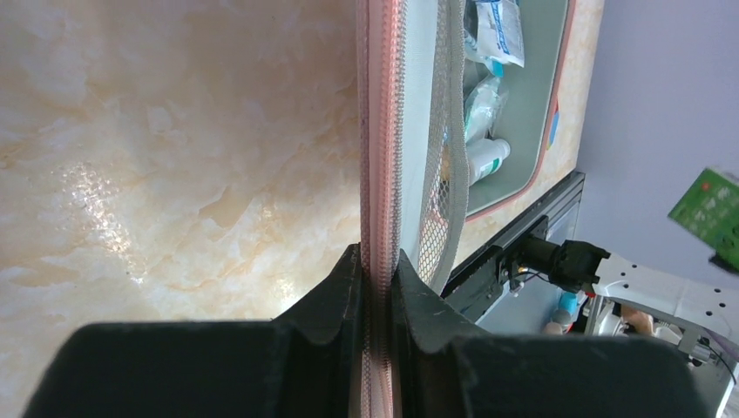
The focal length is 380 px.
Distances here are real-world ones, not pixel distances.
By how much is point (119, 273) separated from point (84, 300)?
0.97 inches

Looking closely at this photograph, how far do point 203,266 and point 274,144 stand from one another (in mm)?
109

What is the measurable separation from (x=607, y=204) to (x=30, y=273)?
1032 mm

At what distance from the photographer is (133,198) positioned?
0.788 feet

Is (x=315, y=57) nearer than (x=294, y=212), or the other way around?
(x=315, y=57)

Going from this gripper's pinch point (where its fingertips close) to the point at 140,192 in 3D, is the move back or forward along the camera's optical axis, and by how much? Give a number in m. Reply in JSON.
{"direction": "forward", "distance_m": 0.093}

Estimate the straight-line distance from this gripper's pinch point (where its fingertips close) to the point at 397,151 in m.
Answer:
0.059

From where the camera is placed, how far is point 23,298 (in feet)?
0.707

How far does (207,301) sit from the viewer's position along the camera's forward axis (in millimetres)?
300

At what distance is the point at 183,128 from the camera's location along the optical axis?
250mm

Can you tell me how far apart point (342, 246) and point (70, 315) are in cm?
22.5

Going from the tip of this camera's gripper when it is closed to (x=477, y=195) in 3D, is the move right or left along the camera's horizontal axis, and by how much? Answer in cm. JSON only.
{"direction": "right", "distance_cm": 11.8}

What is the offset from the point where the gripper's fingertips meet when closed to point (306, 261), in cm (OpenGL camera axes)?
(-6.6, -3.1, -21.2)

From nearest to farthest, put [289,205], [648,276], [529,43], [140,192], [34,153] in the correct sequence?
[34,153] → [140,192] → [289,205] → [529,43] → [648,276]

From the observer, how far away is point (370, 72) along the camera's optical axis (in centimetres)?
9.4

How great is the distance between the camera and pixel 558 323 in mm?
1033

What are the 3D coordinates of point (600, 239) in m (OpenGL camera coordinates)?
(0.575, -0.079, -0.959)

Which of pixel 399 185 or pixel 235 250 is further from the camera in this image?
pixel 235 250

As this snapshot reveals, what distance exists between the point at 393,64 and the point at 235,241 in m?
0.248

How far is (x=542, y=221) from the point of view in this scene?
2.545 ft

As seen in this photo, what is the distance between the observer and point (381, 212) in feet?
0.346

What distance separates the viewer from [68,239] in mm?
222

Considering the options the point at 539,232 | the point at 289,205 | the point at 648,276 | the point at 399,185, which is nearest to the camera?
the point at 399,185

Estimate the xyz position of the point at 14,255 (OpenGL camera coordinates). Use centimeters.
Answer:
(-20.1, -2.6, -20.7)

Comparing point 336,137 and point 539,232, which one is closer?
point 336,137

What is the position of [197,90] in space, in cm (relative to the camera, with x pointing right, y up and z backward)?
(-11.9, 7.9, -24.9)

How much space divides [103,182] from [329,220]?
0.188 meters
